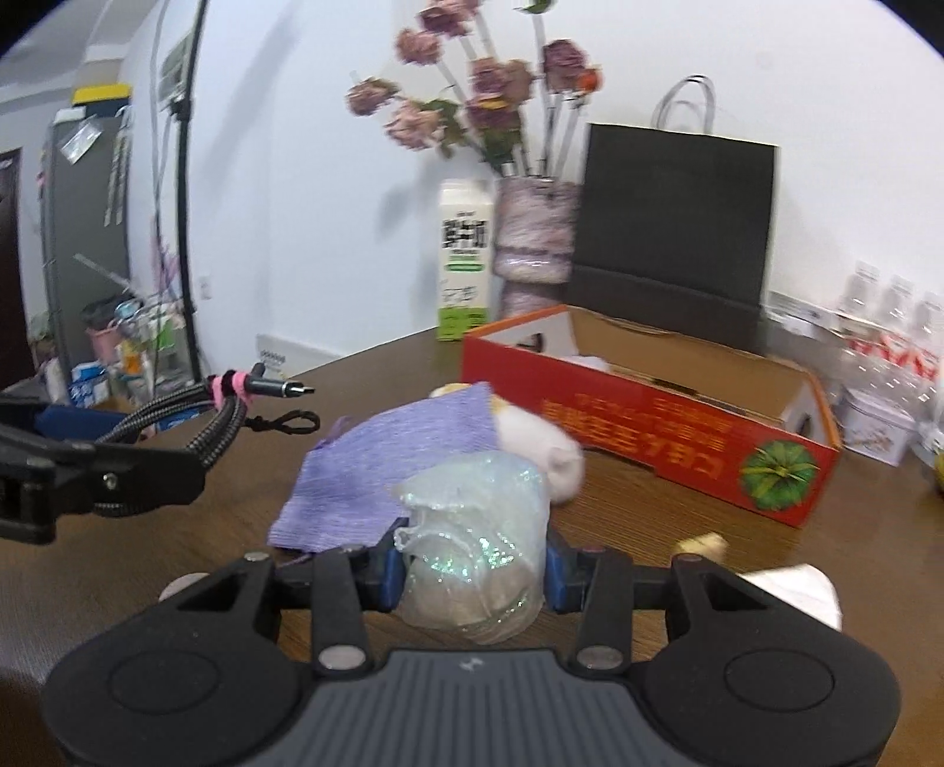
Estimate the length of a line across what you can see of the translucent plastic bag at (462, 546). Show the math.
True size ≈ 3.9 cm
Edges: (395, 544), (545, 549)
Size in the image = √((545 - 395)² + (549 - 544)²) = 150 px
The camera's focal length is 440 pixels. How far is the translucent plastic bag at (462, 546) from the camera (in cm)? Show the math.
Depth = focal length · true size / size in the image = 440 · 3.9 / 150 = 11.4 cm
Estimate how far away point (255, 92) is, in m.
0.868
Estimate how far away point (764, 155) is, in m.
0.340
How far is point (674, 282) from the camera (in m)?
0.472
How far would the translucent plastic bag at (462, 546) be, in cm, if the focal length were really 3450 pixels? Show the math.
Depth = focal length · true size / size in the image = 3450 · 3.9 / 150 = 89.7 cm
